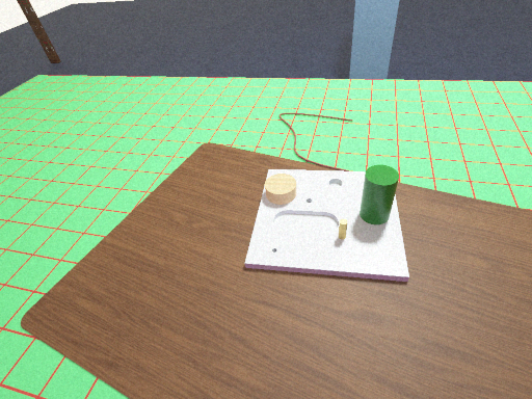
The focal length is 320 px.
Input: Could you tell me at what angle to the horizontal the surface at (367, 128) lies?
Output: 0 degrees
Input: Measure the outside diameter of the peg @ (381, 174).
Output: 0.039 m
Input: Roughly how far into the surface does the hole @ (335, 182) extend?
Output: 0.008 m
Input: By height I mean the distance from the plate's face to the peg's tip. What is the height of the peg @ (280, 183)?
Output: 0.020 m
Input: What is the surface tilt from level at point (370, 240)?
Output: 0 degrees
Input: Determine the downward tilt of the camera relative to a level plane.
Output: 43 degrees
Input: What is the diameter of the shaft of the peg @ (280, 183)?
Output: 0.046 m
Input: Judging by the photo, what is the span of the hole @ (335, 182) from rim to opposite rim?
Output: 0.020 m
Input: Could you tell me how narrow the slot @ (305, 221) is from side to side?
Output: 0.039 m
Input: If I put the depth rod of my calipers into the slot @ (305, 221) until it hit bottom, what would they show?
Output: 0.007 m
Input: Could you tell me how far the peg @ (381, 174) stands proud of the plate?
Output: 0.068 m
